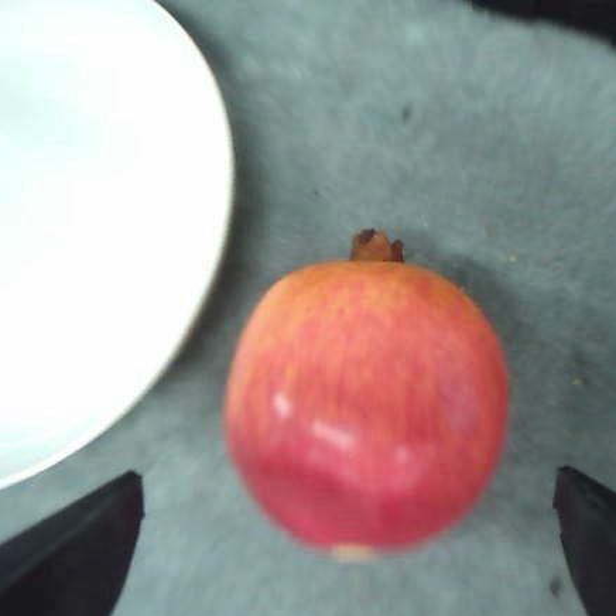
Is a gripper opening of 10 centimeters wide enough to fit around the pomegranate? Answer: yes
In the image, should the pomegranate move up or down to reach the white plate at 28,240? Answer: up
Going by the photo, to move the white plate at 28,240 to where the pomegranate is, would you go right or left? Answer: right
